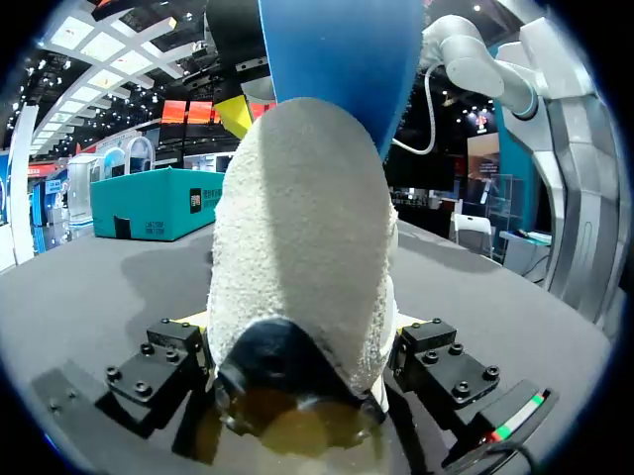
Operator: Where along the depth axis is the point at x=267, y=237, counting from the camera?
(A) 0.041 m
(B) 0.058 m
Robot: (B) 0.058 m
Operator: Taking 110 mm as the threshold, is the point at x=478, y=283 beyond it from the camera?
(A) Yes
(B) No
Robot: (A) Yes
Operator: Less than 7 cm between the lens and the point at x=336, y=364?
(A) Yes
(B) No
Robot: (A) Yes
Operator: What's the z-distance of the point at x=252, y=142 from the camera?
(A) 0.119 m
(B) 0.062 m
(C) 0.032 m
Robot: (B) 0.062 m
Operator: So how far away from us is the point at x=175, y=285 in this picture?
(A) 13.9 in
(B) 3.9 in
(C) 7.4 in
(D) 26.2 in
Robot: (C) 7.4 in
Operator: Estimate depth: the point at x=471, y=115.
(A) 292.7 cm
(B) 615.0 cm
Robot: (A) 292.7 cm
